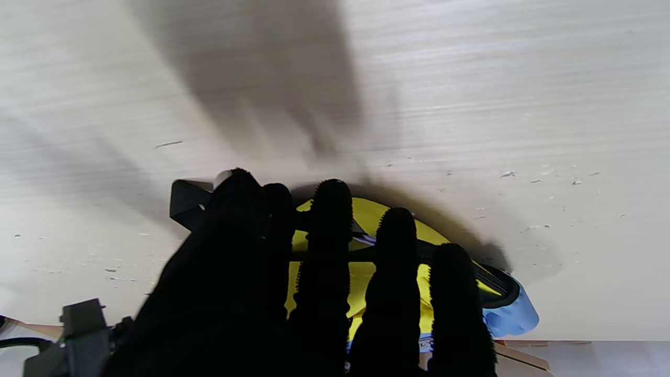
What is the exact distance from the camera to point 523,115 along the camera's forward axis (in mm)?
161

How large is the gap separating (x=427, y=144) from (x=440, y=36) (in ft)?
0.221

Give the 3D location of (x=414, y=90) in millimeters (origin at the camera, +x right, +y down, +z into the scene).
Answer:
(51, -56, 154)

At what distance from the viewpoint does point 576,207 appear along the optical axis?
223 mm

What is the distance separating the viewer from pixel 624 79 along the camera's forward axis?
0.139m

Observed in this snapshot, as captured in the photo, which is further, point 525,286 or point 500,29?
point 525,286

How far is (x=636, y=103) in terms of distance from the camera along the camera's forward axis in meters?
0.149

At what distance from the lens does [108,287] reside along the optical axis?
1.574 feet

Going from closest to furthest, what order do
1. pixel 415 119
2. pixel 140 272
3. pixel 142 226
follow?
1. pixel 415 119
2. pixel 142 226
3. pixel 140 272

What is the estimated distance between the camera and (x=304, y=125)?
0.590 ft

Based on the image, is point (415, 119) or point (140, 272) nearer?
point (415, 119)

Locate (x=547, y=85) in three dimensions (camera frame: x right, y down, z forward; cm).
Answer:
(11.7, -5.6, 14.6)

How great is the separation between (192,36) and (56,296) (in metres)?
0.671

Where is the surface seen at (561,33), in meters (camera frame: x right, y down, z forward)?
(0.108, -0.072, 0.126)

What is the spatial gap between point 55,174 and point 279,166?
0.198 meters

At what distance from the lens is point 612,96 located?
0.481 feet

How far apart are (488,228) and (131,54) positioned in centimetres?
29.3

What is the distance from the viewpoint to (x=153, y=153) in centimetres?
21.2

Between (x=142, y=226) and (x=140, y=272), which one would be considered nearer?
(x=142, y=226)

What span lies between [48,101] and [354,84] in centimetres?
19.5

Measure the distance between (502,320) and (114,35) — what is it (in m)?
0.372

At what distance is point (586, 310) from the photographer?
40.0 centimetres

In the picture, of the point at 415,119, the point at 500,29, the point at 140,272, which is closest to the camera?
the point at 500,29
